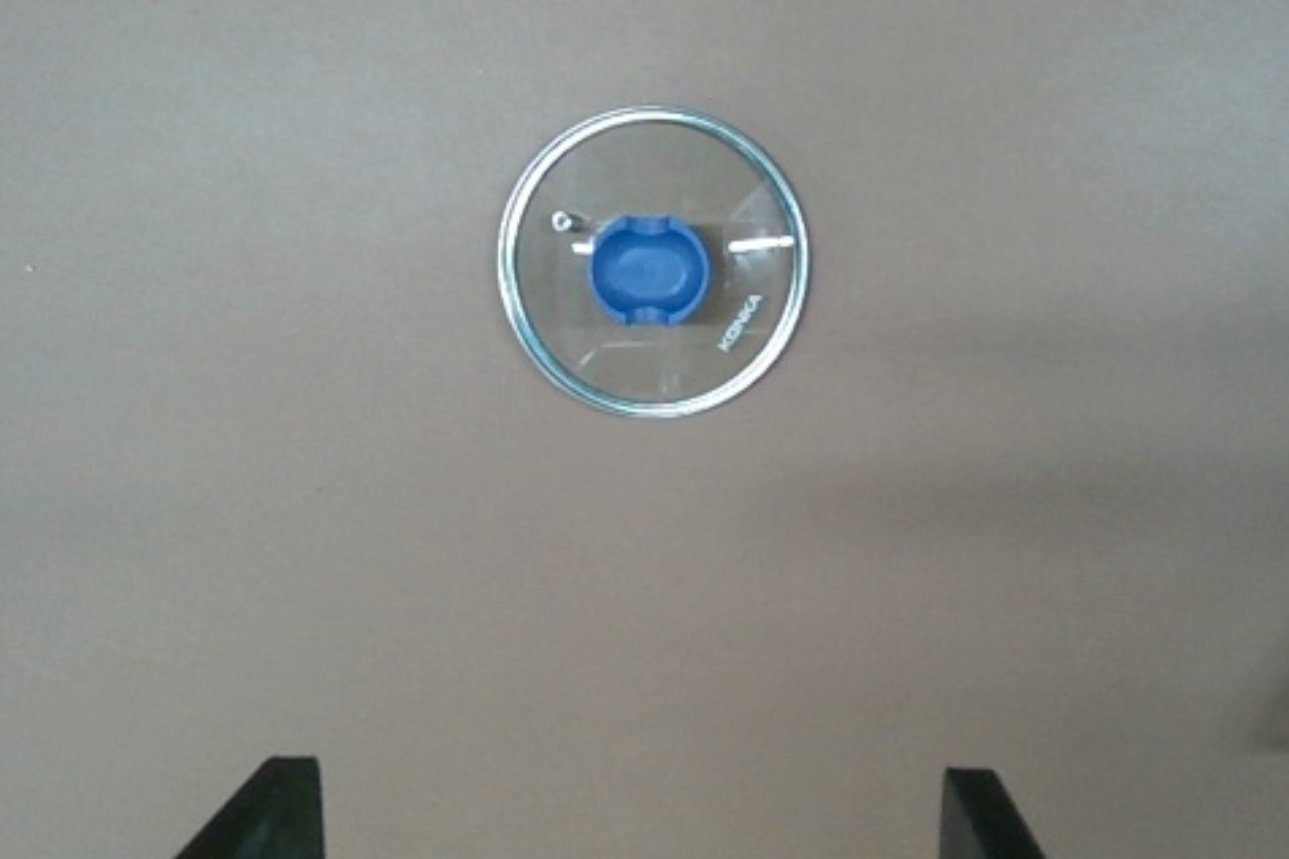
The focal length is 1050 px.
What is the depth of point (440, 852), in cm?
66.9
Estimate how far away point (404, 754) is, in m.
0.66
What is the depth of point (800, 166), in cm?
57.9
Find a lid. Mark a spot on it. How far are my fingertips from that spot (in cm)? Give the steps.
Where the fingertips would meet: pixel (633, 828), depth: about 16.4 cm
Lid: pixel (651, 242), depth: about 54.1 cm
Ahead = object depth - fingertip depth = 54.1 - 16.4 = 37.7 cm
Right of the fingertips: about -1.4 cm
Down from the fingertips: about -16.0 cm
Total distance = sqrt(ahead^2 + right^2 + down^2) = sqrt(37.7^2 + (-1.4)^2 + (-16.0)^2) = 41.0 cm
